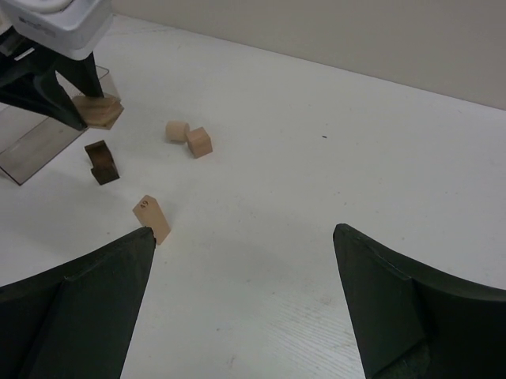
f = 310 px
Suppose the arm on whichever side of the frame is closer handles the arch. Is that the right-side arm?
(A) no (B) yes
A
Would a gripper moving from the arch to the tan cube at [199, 142] need to go leftward in the frame?
(A) yes (B) no
B
